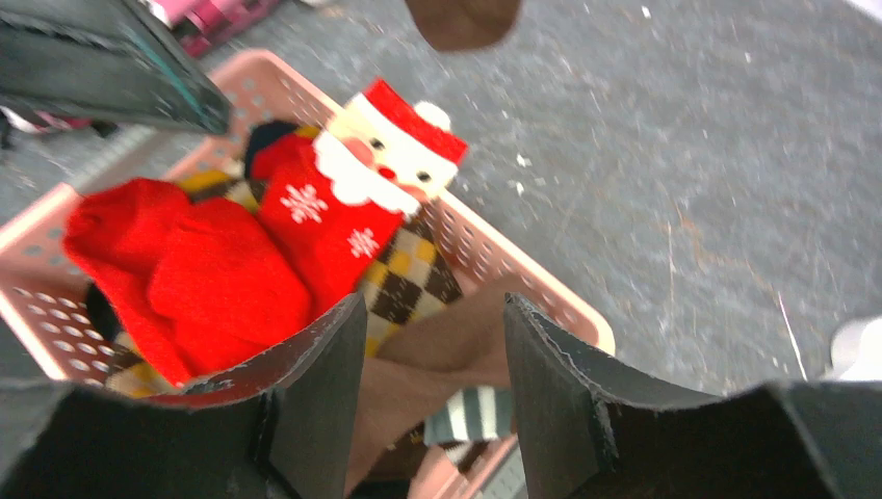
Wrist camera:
Operator: How far left or right of the fingertips is the sock @ 228,291? (in centimeters)
Robot: 10.0 cm left.
Operator: remaining end effector advance to the sock @ 228,291? (in centimeters)
Robot: 3.9 cm.
